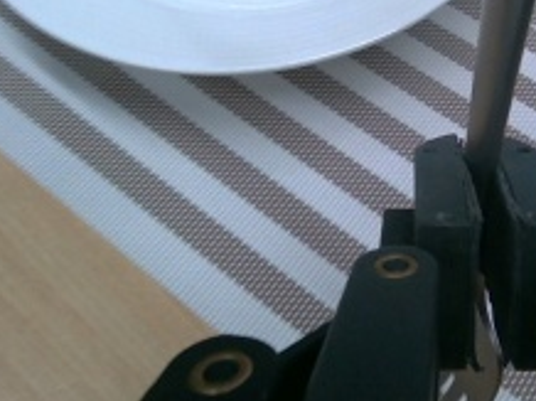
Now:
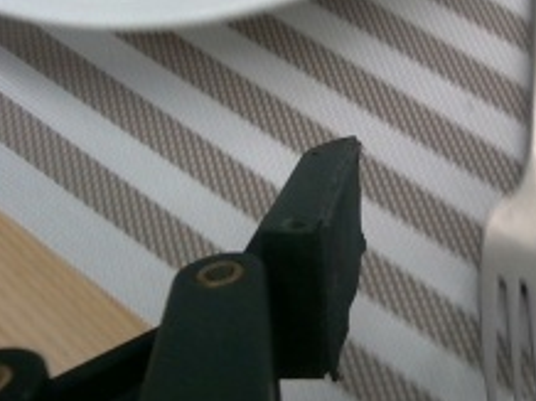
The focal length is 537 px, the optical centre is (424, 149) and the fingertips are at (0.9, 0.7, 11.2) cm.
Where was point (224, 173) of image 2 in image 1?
[267, 192]
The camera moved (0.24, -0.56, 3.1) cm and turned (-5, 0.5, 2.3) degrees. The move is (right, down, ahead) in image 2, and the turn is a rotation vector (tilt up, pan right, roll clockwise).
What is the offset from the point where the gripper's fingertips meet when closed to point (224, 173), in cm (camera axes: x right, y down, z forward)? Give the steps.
Same point in image 1: (267, 192)
Lens distortion: small
With the camera's turn undone = (267, 192) rotated by (5, -0.5, -2.3) degrees = (263, 151)
Shift in x = 263 − 224 = 39 px
Pixels from centre = 263 − 424 = -161 px
Depth = (focal length × move right − pixels from centre × move ahead) ÷ shift = (537 × 0.24 − (-161) × 3.1) ÷ 39 = (128.88 − (-499.1)) ÷ 39 = 627.98 ÷ 39 = 16.1 cm
Right of the camera = (x − centre x) × depth ÷ focal length = (224 − 424) × 16.1 ÷ 537 = -6.0 cm
Down from the camera = (y − centre y) × depth ÷ focal length = (173 − 149) × 16.1 ÷ 537 = 0.7 cm
Offset = (right, down, depth) − fingertips = (-6.0, 0.7, 16.1) − (0.9, 0.7, 11.2) = (-6.9, 0.0, 4.9) cm
If I closed now, would that point be between the fingertips? no
